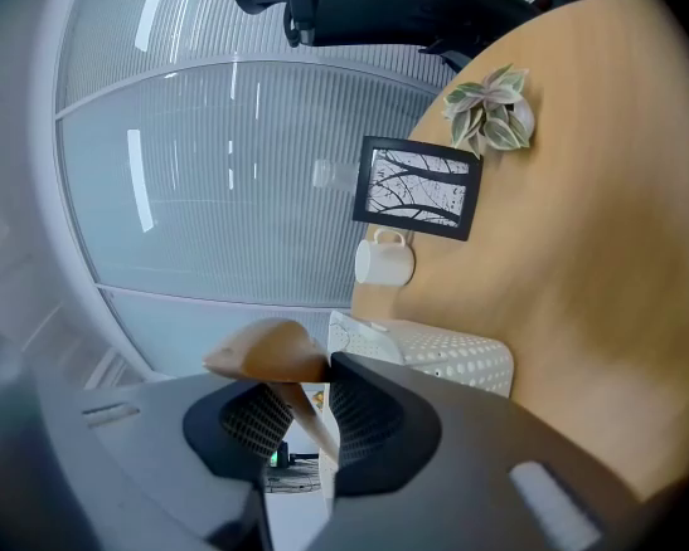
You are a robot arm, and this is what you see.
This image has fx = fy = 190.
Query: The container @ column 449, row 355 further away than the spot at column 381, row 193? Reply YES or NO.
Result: NO
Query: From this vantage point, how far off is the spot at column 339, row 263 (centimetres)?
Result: 86.0 cm
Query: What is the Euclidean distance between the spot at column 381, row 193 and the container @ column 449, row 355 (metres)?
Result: 0.189 m
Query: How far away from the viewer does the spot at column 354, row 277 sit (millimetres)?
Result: 921 mm
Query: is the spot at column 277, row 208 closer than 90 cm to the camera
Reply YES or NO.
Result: YES
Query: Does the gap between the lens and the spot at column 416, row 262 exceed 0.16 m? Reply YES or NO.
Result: YES
